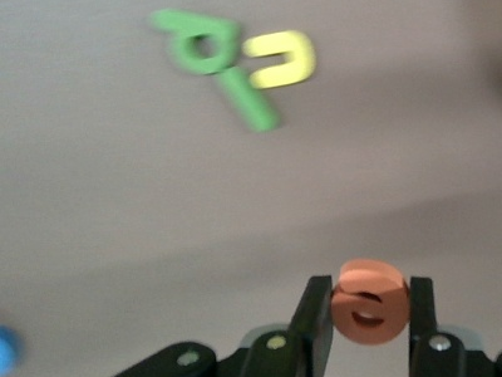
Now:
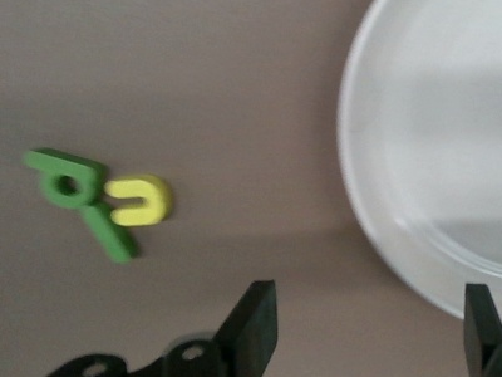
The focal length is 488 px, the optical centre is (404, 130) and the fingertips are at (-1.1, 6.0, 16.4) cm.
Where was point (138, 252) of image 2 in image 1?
[278, 119]
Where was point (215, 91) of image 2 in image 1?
out of view
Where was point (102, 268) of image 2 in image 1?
[242, 139]
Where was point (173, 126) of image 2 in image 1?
out of view
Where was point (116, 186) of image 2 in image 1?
[256, 42]
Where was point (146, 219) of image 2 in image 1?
[292, 76]
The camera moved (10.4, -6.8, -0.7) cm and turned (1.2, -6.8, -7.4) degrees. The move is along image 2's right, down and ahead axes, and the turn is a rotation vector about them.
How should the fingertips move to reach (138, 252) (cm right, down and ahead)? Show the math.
In image 1: (278, 119)
Lens distortion: small
Without the rotation = (278, 119) rotated by (-1.2, 6.8, 7.4) degrees = (340, 117)
Shift in x = 340 - 138 = 202 px
Pixels from centre = 340 - 404 = -64 px
Depth = (focal length * move right - pixels from centre * move ahead) / shift = (488 * 10.4 - (-64) * (-0.7)) / 202 = (5075.2 - 44.8) / 202 = 5030.4 / 202 = 24.9 cm
Right of the camera ≈ -13.7 cm
Down from the camera ≈ 6.3 cm
Offset = (right, down, depth) - fingertips = (-13.7, 6.3, 24.9) - (-1.1, 6.0, 16.4) = (-12.6, 0.3, 8.5) cm
Between the fingers? no
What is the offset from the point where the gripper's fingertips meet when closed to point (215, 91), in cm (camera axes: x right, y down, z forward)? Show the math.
In image 1: out of view, so can't triangulate
Depth ≈ 22.5 cm
Right of the camera = (x - centre x) * depth / focal length = (215 - 404) * 22.5 / 488 = -8.7 cm
Down from the camera = (y - centre y) * depth / focal length = (91 - 130) * 22.5 / 488 = -1.8 cm
Offset = (right, down, depth) - fingertips = (-8.7, -1.8, 22.5) - (-1.1, 6.0, 16.4) = (-7.6, -7.8, 6.1) cm
Between the fingers? no
